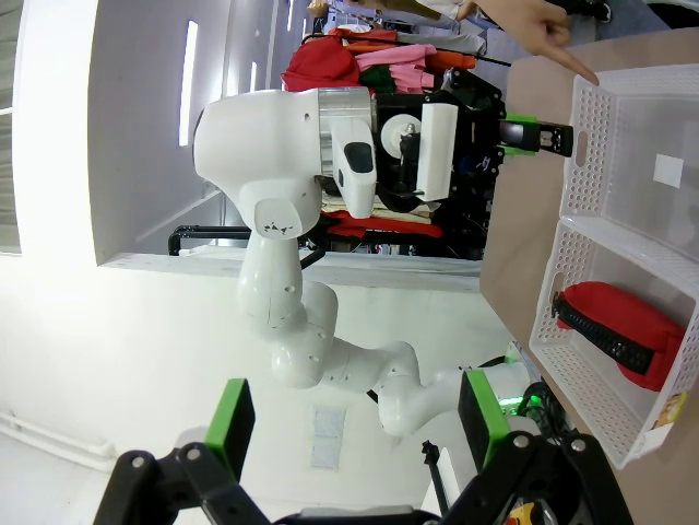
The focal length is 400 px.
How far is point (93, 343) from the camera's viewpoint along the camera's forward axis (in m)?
2.04

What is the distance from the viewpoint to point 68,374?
83.56 inches

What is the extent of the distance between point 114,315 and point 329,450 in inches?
61.89

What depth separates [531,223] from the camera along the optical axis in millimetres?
731

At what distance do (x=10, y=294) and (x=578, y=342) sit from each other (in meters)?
2.96

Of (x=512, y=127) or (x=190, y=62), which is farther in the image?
(x=190, y=62)

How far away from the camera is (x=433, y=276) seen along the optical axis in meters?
2.01

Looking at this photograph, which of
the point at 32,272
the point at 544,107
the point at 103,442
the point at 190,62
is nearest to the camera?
the point at 544,107

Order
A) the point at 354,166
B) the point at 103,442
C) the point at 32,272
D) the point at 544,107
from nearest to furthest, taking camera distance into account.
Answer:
1. the point at 354,166
2. the point at 544,107
3. the point at 32,272
4. the point at 103,442

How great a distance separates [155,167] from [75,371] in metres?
1.51

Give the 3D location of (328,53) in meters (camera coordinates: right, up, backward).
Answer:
(-0.118, 1.001, -1.640)

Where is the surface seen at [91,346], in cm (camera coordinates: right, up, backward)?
(-161.9, -46.7, -204.0)

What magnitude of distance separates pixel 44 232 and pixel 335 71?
1.84 metres

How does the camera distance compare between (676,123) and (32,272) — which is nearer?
(676,123)

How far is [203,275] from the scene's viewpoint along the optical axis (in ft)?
6.21

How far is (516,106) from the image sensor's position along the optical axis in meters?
0.77

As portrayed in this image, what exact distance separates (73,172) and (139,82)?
2.489 ft

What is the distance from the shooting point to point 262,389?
7.245 feet

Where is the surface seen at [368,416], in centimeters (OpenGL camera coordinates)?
(9.0, -88.5, -229.9)

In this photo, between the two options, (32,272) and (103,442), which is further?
(103,442)

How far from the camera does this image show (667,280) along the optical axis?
0.30 metres

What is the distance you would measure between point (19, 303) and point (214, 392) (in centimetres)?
149.6

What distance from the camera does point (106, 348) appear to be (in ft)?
6.71
